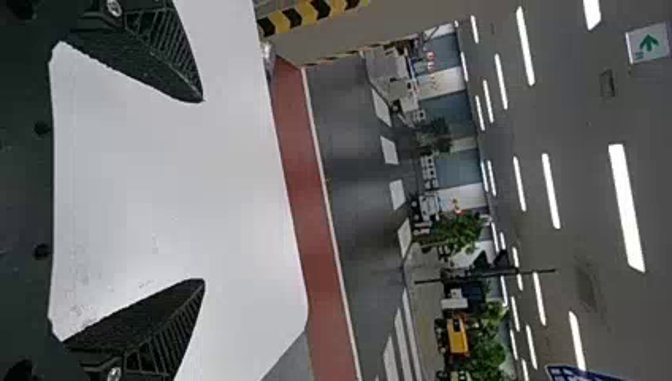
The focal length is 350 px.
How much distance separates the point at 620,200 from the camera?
3424 mm

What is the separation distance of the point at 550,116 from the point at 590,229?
1.793 metres

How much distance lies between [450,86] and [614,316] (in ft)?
33.214

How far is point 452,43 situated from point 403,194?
7.321 meters

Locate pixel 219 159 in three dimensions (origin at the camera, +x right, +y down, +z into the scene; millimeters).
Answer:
(-136, -33, 384)

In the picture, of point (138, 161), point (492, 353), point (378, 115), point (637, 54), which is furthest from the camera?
point (492, 353)

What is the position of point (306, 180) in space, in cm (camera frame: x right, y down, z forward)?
(-28.1, -7.2, 280.8)

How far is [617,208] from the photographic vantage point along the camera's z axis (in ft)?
11.963

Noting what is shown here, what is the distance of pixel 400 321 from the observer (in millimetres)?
5288

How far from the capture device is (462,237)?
8783 mm

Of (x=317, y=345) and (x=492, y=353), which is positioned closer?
(x=317, y=345)

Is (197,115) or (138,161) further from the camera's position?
(197,115)

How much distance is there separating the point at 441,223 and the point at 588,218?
491.1 cm

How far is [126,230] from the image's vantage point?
259mm

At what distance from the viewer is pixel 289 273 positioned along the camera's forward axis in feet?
1.600

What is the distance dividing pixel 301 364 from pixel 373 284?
7.006ft

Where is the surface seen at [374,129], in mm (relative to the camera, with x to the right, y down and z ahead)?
(609, -1078, 6234)

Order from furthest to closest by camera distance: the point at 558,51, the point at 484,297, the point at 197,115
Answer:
the point at 484,297
the point at 558,51
the point at 197,115

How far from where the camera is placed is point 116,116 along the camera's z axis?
270mm

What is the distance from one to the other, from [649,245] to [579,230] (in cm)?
178.0

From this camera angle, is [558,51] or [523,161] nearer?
[558,51]

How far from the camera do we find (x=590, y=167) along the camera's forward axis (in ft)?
13.503

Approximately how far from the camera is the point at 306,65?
3.229 metres
